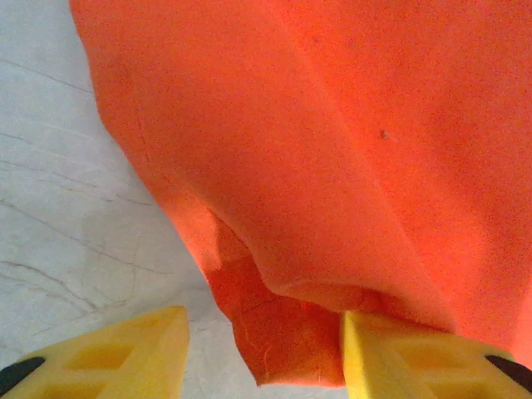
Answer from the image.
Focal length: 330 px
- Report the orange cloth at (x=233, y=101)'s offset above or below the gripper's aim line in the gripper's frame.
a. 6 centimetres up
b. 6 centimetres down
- a
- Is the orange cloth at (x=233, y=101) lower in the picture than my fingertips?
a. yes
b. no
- b
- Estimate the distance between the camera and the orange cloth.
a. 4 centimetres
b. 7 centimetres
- b
